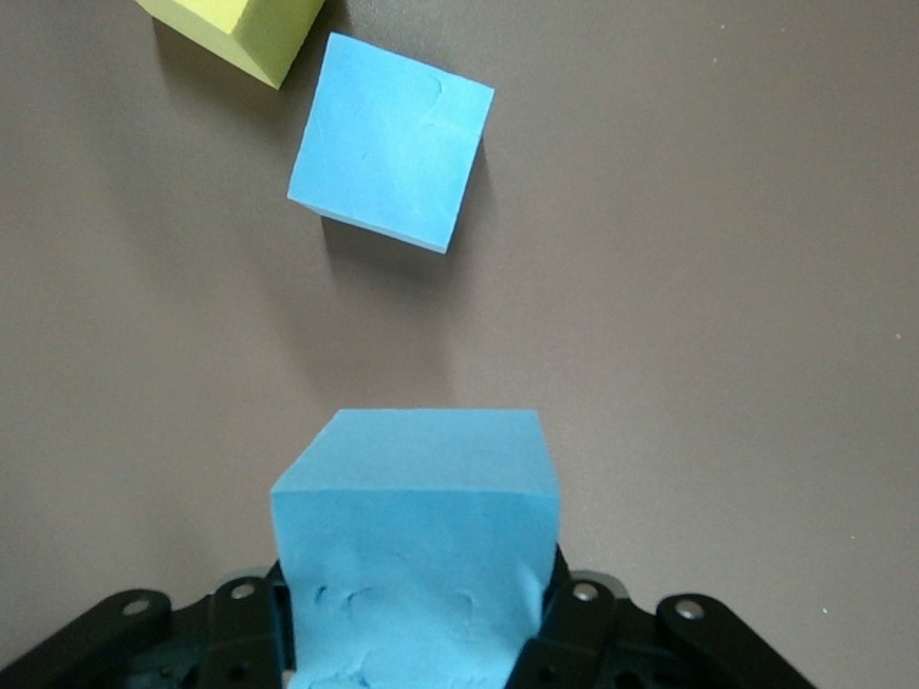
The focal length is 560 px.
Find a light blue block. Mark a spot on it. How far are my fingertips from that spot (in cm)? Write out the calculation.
Where the fingertips would meet: at (429, 561), depth ≈ 16.4 cm
Light blue block: at (397, 122), depth ≈ 19.7 cm
Ahead = object depth - fingertip depth = 19.7 - 16.4 = 3.3 cm
Right of the fingertips ≈ -1.4 cm
Down from the fingertips ≈ -14.3 cm
Total distance = √(ahead² + right² + down²) = √(3.3² + (-1.4)² + (-14.3)²) = 14.7 cm
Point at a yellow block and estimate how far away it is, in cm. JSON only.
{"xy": [256, 35], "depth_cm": 20.5}
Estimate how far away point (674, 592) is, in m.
0.292
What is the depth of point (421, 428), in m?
0.151
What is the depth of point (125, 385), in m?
0.263
